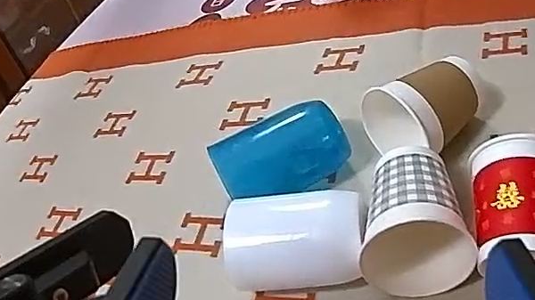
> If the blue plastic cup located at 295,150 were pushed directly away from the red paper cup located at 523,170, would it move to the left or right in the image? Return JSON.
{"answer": "left"}
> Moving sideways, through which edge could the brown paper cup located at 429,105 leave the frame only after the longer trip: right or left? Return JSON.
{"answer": "left"}
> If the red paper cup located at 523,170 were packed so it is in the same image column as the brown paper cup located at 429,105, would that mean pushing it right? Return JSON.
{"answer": "no"}
